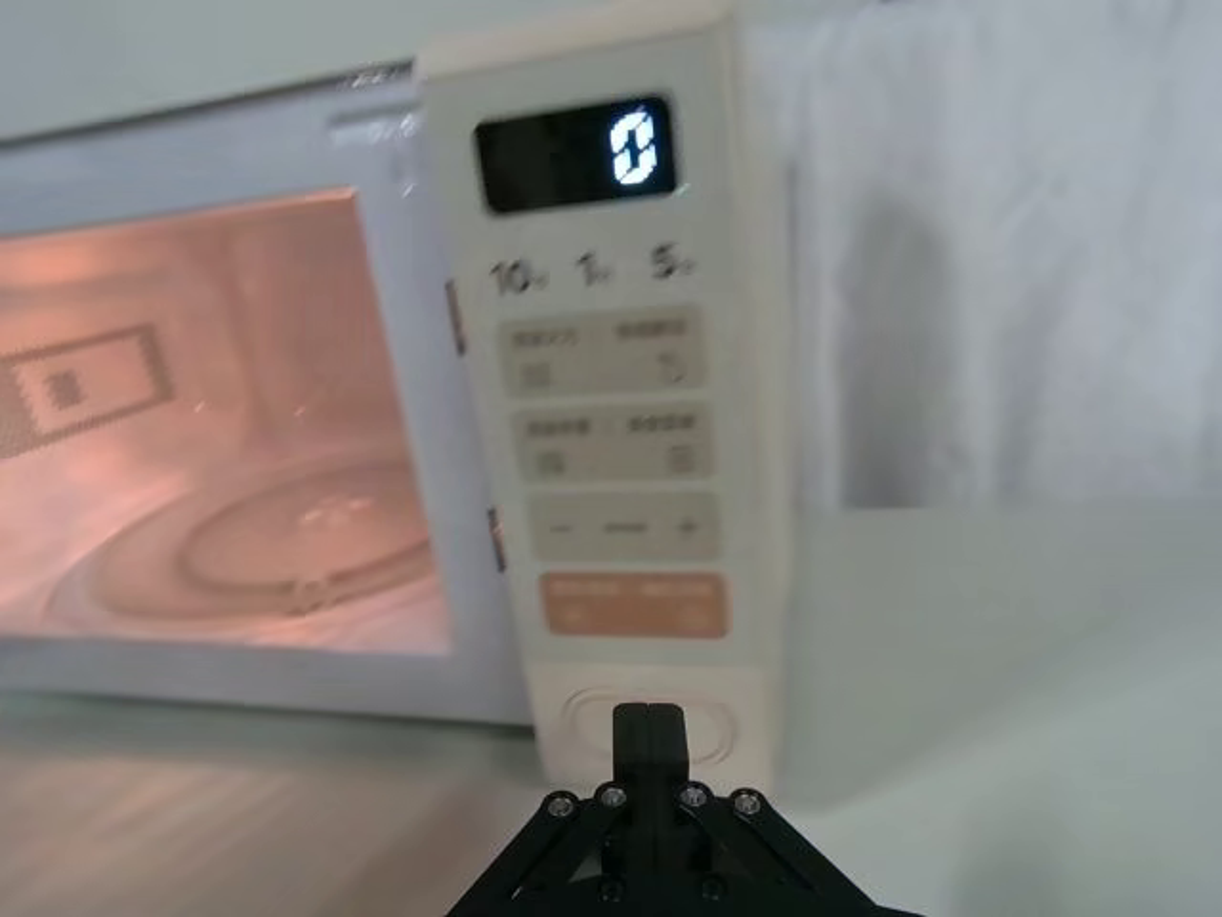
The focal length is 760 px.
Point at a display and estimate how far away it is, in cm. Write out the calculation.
Position in the image: (575, 153)
Opposite edges: (481, 167), (672, 142)
Size in the image = sqrt((672 - 481)**2 + (167 - 142)**2) = 193 px
Real size ~ 5.0 cm
Distance from the camera = focal length * real size / size in the image = 760 * 5.0 / 193 = 19.7 cm
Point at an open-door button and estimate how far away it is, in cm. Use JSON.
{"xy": [709, 730], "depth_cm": 24.2}
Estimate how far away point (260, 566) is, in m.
0.37
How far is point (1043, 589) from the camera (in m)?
0.38
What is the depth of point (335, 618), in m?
0.31
